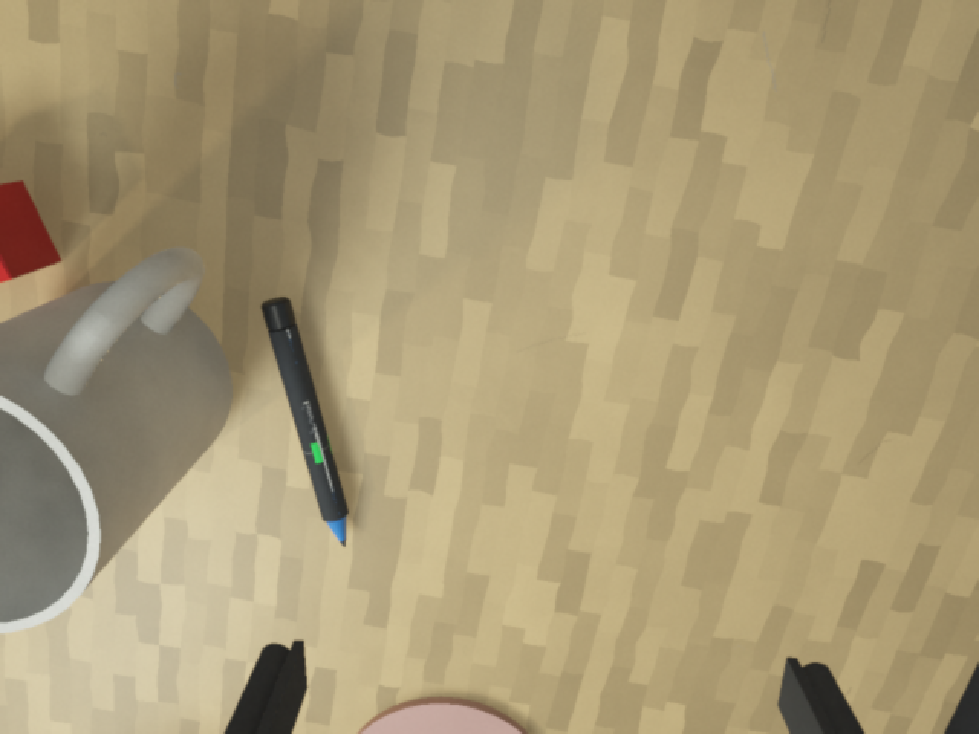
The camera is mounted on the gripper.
[request] In which lateral direction, left or right, does the pen sit relative to the gripper?
[reply] Left
[request] tool tip to the point at [952, 201], distance please
No need to be exact.
[reply] 0.20 m
[request] gripper has to go right for the mug? (Y/N)
[reply] N
[request] Would the gripper have to move left or right to meet the point at [809, 343]?
[reply] Right
[request] where's the point at [445, 306] from the tool tip, lateral vertical and depth
No need to be exact.
[reply] Left: 0.03 m; up: 0.05 m; forward: 0.12 m
